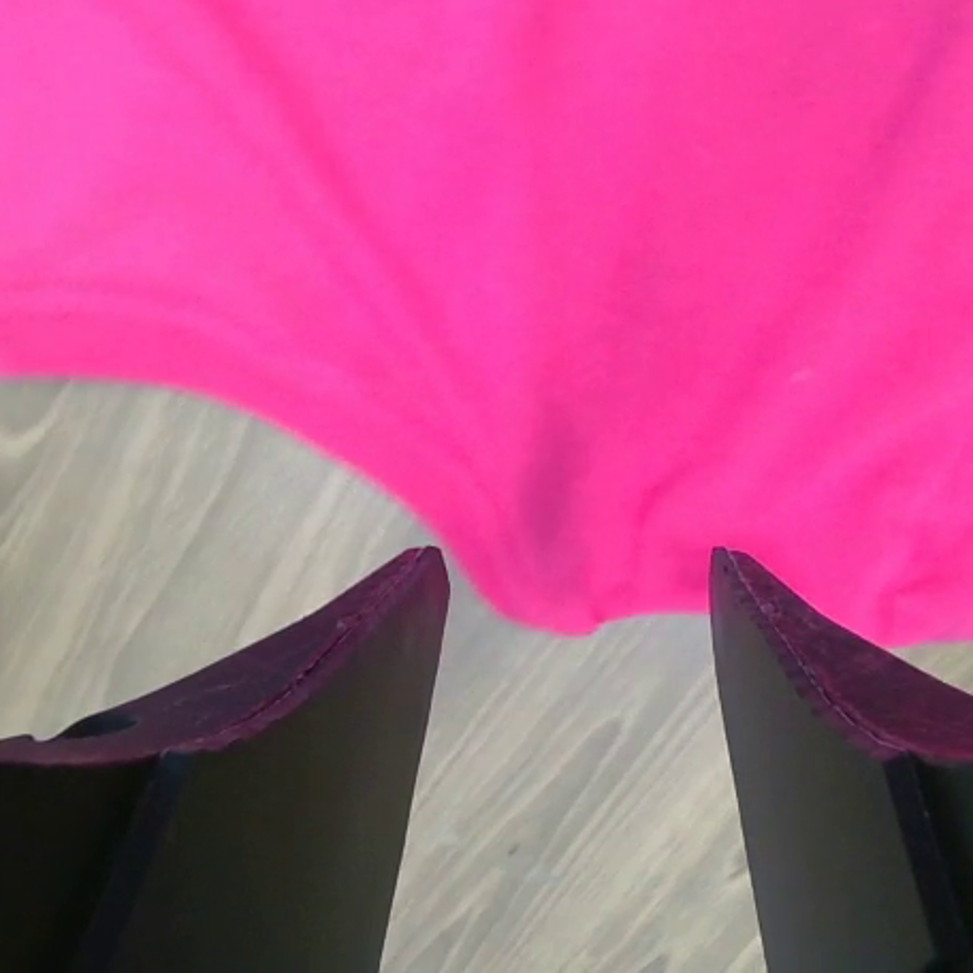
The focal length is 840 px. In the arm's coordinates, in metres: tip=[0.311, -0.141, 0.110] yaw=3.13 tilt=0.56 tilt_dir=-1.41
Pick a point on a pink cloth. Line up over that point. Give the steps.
Pink cloth: pixel (854, 267)
Where the gripper would land: (622, 418)
Error right in the image ≈ 0.061 m
Error up in the image ≈ 0.042 m
Image right, in the arm's axes = (cos(yaw), sin(yaw)) = (cos(3.13), sin(3.13)) = (-1.000, 0.012)
Image up, in the arm's axes = (-sin(yaw), cos(yaw)) = (-0.012, -1.000)
Move = error right × image right + error up × image up = 0.061 × (-1.000, 0.012) + 0.042 × (-0.012, -1.000) = (-0.062, -0.041) m
New position = tip + move = (0.311, -0.141) + (-0.062, -0.041) = (0.249, -0.182) m
Length of the move = √((-0.062)² + (-0.041)²) = 0.074 m
Lined up to begin with (within 0.02 m)? 0.074 ≥ 0.02, so no
